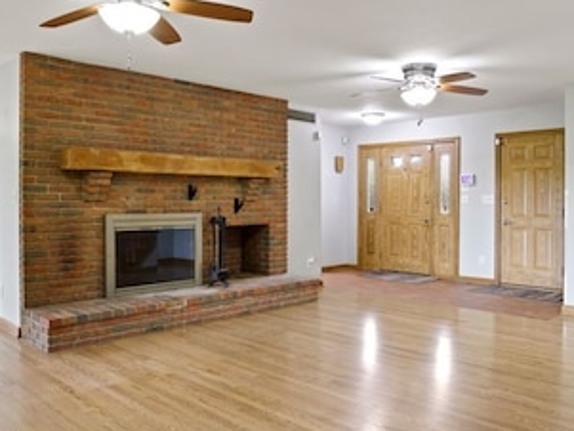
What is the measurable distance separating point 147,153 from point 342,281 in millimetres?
3889

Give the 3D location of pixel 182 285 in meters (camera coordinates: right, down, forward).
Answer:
(-1.13, 0.74, 5.68)

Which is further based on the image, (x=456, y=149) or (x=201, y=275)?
(x=456, y=149)

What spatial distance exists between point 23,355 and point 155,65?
277 centimetres

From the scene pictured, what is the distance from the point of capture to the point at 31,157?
4.58 meters

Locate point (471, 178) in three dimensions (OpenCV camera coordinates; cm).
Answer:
(270, -55, 782)

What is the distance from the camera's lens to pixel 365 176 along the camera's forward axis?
9232 mm

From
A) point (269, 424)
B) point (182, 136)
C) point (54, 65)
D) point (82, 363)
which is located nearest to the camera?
point (269, 424)

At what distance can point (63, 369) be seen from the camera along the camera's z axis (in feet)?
12.5

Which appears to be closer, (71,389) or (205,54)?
(71,389)

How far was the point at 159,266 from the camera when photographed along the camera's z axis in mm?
5571

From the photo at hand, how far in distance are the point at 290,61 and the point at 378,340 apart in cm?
258

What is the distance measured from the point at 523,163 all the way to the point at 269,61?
428 cm

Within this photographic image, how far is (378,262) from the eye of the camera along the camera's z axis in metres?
9.06

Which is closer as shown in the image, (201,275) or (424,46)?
(424,46)

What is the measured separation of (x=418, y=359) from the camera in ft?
13.2

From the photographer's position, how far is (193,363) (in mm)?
3939

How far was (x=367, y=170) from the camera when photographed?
9207 mm

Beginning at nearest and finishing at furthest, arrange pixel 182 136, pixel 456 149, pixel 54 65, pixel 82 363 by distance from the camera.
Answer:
pixel 82 363 < pixel 54 65 < pixel 182 136 < pixel 456 149

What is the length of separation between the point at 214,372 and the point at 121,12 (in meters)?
2.40

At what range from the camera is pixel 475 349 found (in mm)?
4293

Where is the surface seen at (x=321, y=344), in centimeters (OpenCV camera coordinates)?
(28, 107, 446)

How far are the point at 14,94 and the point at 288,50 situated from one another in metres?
2.46
